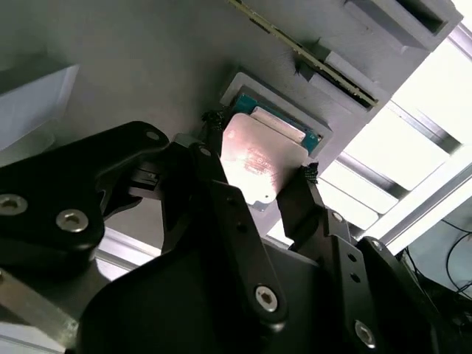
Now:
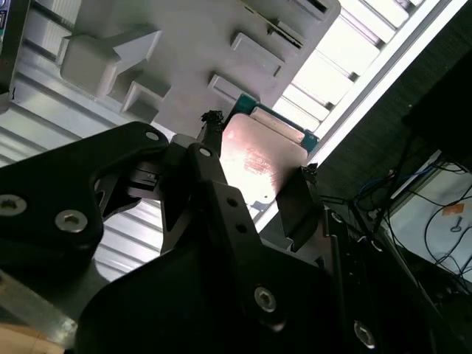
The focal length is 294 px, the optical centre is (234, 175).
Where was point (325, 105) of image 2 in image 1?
[390, 191]
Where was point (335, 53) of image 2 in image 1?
[423, 107]
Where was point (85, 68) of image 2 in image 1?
out of view
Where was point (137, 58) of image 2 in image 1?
[12, 135]
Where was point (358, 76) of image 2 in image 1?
[458, 145]
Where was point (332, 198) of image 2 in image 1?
hidden
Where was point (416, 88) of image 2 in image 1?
hidden
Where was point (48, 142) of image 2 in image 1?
out of view
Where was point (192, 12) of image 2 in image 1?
[138, 30]
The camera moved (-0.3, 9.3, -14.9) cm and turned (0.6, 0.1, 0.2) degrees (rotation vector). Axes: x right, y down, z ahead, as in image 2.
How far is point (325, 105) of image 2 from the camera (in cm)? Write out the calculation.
Same point in image 1: (390, 191)
Lens distortion: small
With the camera's turn undone = (390, 191) rotated by (-0.6, -0.1, -0.2) degrees = (389, 194)
Disparity in y = 194 - 105 = 89 px
Pixels from centre = 194 - 175 = 19 px
Depth = (focal length * move down - pixels from centre * move ahead) / disparity = (294 * 9.3 - 19 * (-14.9)) / 89 = (2734.2 - (-283.1)) / 89 = 3017.3 / 89 = 33.9 cm
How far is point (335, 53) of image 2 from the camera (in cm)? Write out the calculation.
Same point in image 1: (423, 107)
Lens distortion: small
With the camera's turn undone = (423, 107) rotated by (-0.6, -0.1, -0.2) degrees = (422, 110)
Disparity in x = 422 - 335 = 87 px
Pixels from centre = 422 - 234 = 188 px
Depth = (focal length * move right - pixels from centre * move ahead) / disparity = (294 * (-0.3) - 188 * (-14.9)) / 87 = (-88.2 - (-2801.2)) / 87 = 2713 / 87 = 31.2 cm
